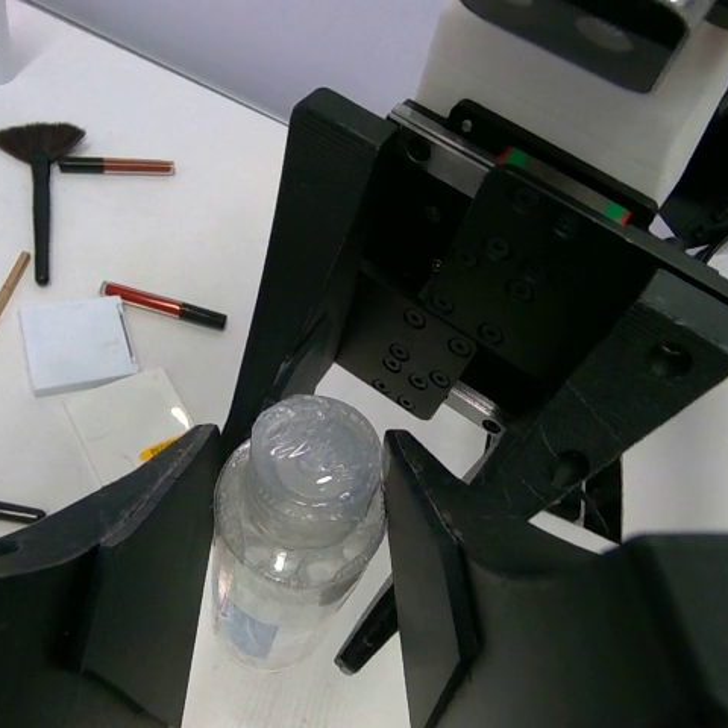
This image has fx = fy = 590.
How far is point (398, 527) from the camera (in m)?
0.12
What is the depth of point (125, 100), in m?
0.61
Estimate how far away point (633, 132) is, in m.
0.11
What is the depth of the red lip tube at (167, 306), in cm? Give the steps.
Real size ≈ 10.2 cm
Edge pixels: (102, 288), (225, 323)
Size in the image = √((225 − 102)² + (323 − 288)²) = 128 px
Distance = focal length × real size ÷ size in the image = 590 × 10.2 ÷ 128 = 47.0 cm
